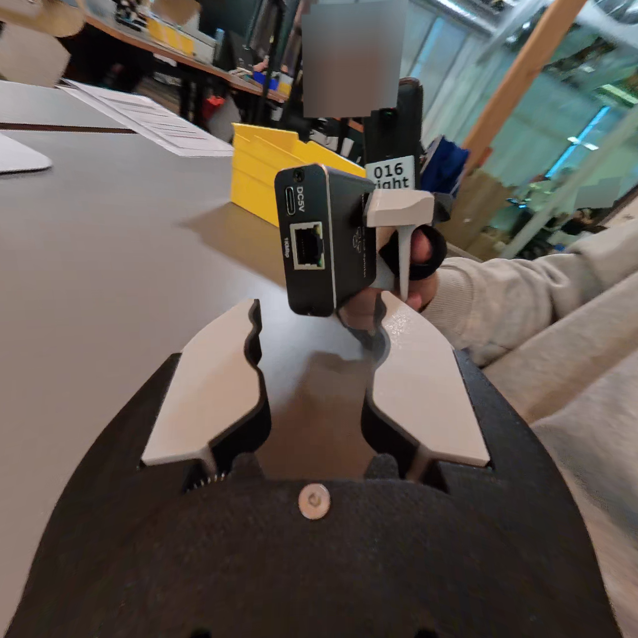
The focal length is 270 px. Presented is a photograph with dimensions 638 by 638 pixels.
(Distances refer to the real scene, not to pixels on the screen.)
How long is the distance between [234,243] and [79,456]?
0.260m

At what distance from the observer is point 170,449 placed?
63 millimetres

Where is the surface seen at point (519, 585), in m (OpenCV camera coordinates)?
(0.030, 0.040, 0.040)

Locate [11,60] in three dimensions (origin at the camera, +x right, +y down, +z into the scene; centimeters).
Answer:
(-193.1, -162.1, 167.9)

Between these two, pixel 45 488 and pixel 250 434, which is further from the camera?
pixel 45 488

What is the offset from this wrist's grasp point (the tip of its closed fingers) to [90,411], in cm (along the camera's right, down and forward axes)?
(-12.3, 6.0, 0.2)

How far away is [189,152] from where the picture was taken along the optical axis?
0.512m

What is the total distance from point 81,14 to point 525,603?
485mm

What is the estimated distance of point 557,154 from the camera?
4.412 meters

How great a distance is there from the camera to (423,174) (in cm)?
167.1

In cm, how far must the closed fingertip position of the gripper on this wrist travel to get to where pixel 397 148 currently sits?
15.9

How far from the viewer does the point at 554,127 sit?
4.332m

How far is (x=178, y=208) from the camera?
0.345 meters

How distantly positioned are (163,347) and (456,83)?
7021mm

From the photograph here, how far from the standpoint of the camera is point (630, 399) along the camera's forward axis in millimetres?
189

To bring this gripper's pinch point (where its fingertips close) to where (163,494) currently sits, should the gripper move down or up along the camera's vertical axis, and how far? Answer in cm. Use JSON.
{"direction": "down", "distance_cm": 4.5}

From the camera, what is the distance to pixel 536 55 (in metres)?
1.951

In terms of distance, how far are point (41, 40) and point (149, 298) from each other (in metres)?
2.688

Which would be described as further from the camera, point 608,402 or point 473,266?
point 473,266

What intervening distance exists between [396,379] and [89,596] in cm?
7.4

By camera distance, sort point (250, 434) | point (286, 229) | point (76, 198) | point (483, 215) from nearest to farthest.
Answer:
point (250, 434)
point (286, 229)
point (76, 198)
point (483, 215)

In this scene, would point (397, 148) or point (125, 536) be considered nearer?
point (125, 536)

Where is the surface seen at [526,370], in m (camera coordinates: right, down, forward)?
(0.214, 0.053, 0.277)

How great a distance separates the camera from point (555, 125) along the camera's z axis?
4.319m

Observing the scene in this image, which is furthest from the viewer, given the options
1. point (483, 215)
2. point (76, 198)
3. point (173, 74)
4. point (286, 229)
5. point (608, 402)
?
point (483, 215)

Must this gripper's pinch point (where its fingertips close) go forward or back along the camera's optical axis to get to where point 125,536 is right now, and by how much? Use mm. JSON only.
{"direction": "back", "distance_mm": 95}

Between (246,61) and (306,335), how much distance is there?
423.2 cm
